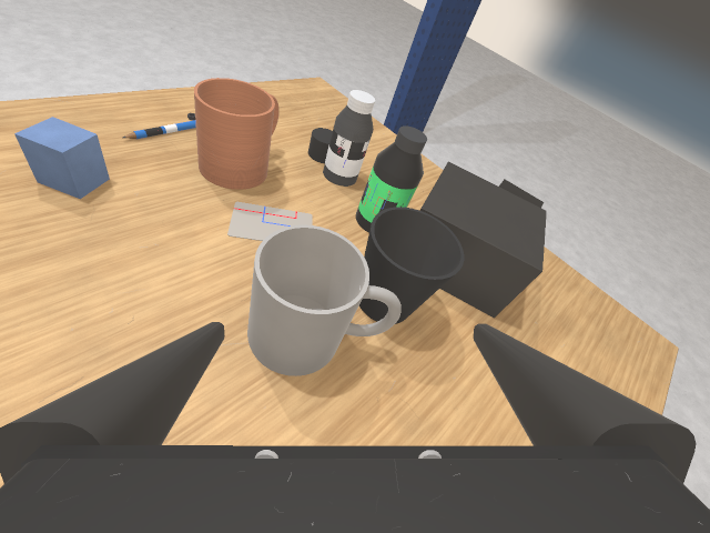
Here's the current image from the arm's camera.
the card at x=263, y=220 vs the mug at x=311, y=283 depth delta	70 millimeters
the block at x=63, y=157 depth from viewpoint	297 millimeters
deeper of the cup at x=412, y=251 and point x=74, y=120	Point x=74, y=120
